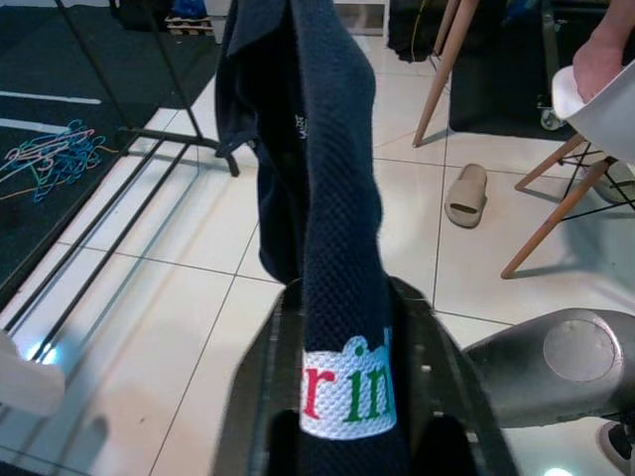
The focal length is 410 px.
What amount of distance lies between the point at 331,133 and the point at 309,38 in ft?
0.07

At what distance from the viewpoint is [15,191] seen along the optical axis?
141.4 centimetres

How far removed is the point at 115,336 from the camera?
1093mm

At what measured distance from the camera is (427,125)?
1377 mm

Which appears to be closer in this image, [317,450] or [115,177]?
[317,450]

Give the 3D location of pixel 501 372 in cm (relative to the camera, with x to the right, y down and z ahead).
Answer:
(16.2, 11.9, 34.9)

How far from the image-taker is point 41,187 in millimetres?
1417

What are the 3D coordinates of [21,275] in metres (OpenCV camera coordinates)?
(-0.909, 0.114, 1.212)

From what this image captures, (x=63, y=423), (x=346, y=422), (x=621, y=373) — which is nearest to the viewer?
(x=346, y=422)

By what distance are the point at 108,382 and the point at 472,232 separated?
1.09 meters

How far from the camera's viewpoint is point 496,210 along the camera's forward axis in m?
1.25

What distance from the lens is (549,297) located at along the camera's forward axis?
1.05m

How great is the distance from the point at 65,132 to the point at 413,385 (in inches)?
75.22

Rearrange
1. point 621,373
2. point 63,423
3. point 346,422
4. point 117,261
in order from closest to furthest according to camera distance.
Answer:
point 346,422
point 621,373
point 63,423
point 117,261

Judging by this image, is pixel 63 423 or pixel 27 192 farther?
pixel 27 192

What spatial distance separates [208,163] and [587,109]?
3.941ft

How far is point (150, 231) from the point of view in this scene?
1317 mm

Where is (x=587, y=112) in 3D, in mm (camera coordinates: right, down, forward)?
(499, -232, 727)

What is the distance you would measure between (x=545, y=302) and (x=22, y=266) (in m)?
1.51

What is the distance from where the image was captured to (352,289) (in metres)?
0.06

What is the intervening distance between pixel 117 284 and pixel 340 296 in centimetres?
129.4

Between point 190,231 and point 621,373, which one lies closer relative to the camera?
point 621,373

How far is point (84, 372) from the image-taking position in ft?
3.39
